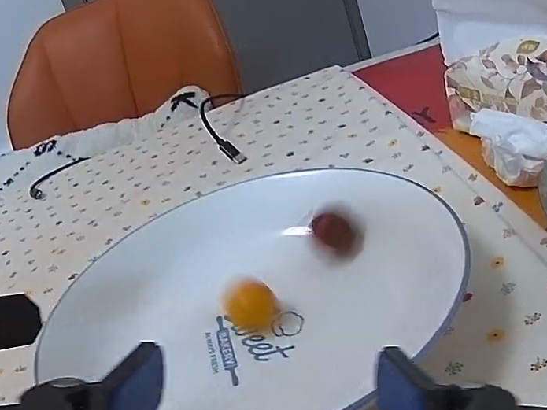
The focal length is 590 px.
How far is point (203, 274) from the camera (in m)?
0.331
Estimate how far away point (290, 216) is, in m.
0.336
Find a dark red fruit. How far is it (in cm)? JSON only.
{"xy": [335, 232], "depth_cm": 30.9}
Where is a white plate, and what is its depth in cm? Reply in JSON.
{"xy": [416, 232], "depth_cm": 27.3}
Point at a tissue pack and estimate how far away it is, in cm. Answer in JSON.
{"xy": [537, 74], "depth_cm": 33.4}
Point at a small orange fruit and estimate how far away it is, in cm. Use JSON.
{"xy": [248, 300], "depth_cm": 27.8}
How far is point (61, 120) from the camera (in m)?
1.045
